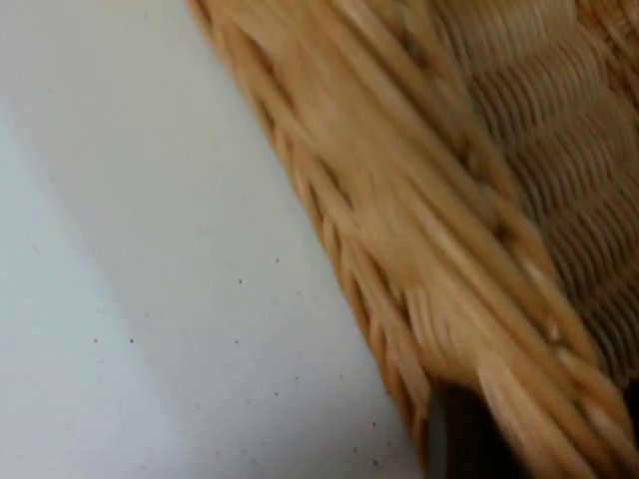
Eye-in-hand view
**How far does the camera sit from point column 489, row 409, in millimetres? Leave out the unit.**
100

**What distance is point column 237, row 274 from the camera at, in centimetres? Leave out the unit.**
14.9

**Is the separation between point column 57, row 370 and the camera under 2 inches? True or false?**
false

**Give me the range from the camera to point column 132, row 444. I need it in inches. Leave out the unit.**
5.0

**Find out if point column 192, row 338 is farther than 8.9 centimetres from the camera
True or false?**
true

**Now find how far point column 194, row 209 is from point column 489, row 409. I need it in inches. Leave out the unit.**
3.3

